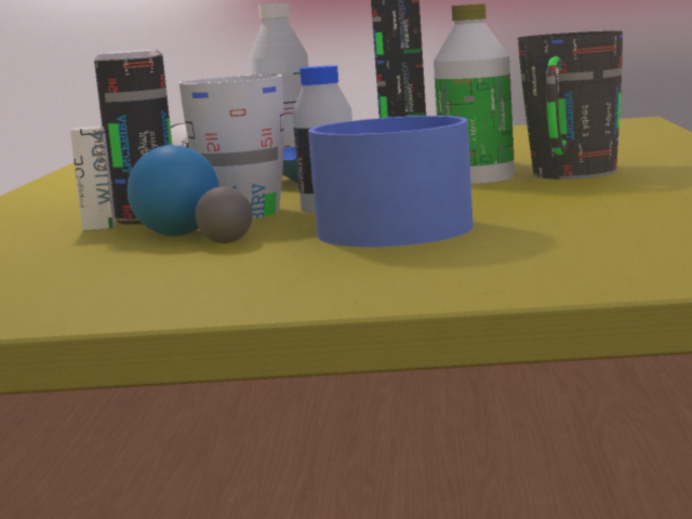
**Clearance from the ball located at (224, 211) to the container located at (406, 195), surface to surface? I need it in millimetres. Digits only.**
44

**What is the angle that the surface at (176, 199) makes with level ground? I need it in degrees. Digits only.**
87

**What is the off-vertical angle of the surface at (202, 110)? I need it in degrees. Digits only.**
3

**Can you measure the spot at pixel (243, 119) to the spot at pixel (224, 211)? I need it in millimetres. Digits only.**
116

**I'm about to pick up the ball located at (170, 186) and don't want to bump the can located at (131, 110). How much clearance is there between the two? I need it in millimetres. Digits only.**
31

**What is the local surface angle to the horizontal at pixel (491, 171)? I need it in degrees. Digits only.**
90

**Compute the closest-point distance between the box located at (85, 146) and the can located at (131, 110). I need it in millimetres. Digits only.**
5

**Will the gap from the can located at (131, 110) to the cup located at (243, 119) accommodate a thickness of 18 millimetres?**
no

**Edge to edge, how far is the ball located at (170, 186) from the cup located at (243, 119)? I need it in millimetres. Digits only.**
19

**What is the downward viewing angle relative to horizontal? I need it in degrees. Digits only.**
12

